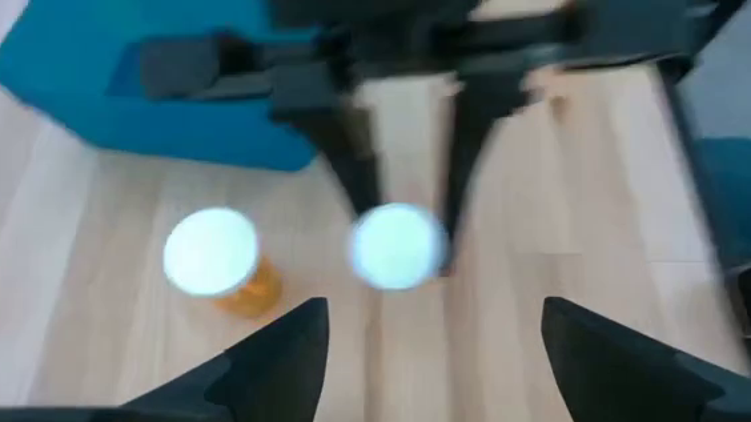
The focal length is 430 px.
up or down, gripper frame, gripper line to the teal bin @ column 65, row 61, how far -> Move 72 mm up.
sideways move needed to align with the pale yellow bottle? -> It's 95 mm left.
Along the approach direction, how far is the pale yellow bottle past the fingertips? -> 89 mm ahead.
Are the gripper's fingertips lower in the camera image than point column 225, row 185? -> Yes.
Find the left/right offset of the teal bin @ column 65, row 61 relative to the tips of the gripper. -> Something like 230 mm left.
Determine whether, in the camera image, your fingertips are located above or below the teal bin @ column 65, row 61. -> The fingertips appear below the teal bin @ column 65, row 61 in the camera image.
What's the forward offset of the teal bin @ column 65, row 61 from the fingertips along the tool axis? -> 207 mm or so.
